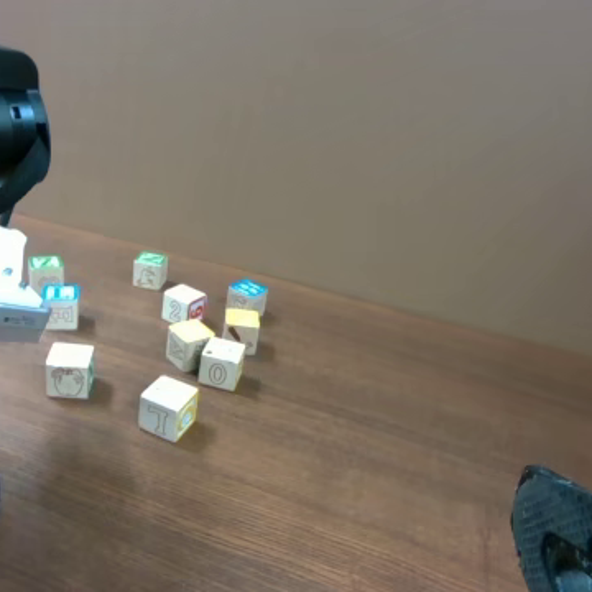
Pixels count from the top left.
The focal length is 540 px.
How far to go forward till I'm level with the cream oval-marked cube seen at (168, 411)?
=> Roughly 22.0 centimeters.
What's the sideways correction so the jaws line up with the small wooden cube seen at (69, 360)?
=> Left: 13.6 centimeters.
remaining fingertip advance to the small wooden cube seen at (69, 360)?
=> Roughly 25.7 centimeters.
Sideways adjustment for the cream oval-marked cube seen at (168, 411)?
=> Left: 6.0 centimeters.
